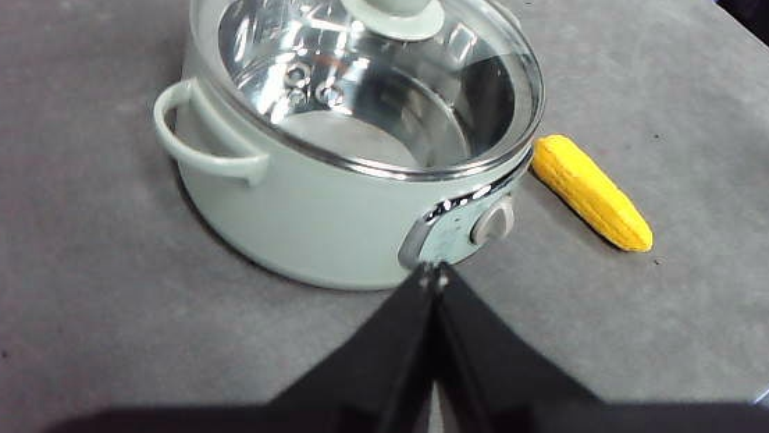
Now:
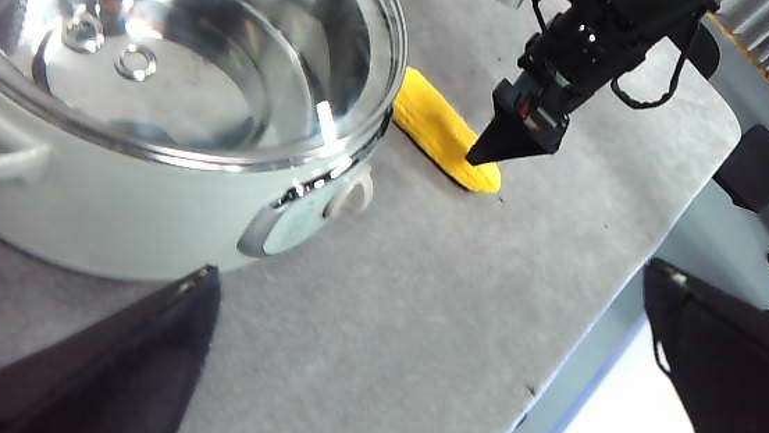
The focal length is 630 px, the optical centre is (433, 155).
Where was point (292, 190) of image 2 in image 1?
[441, 204]
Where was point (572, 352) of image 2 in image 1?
hidden
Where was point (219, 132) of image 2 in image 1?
hidden
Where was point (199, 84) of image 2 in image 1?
[380, 144]
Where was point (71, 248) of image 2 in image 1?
[277, 248]
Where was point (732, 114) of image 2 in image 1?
out of view
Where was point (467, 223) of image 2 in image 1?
[619, 279]
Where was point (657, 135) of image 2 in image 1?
out of view
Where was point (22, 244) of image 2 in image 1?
[244, 246]
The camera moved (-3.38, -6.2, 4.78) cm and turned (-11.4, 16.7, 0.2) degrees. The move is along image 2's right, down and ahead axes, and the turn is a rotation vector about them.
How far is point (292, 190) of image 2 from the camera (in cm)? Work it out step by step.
Same point in image 1: (441, 204)
Lens distortion: small
Corrected for the turn = (441, 204) rotated by (11.4, -16.7, -0.2) degrees = (252, 77)
Shift in y = 77 - 190 = -113 px
Pixels from centre = 77 - 155 = -78 px
Depth = (focal length * move down - pixels from centre * move ahead) / shift = (630 * (-6.2) - (-78) * 4.78) / (-113) = (-3906 - (-372.84)) / (-113) = -3533.16 / (-113) = 31.3 cm
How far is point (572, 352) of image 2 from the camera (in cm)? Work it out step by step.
Same point in image 1: hidden, so can't triangulate
Depth by eye ≈ 49.7 cm
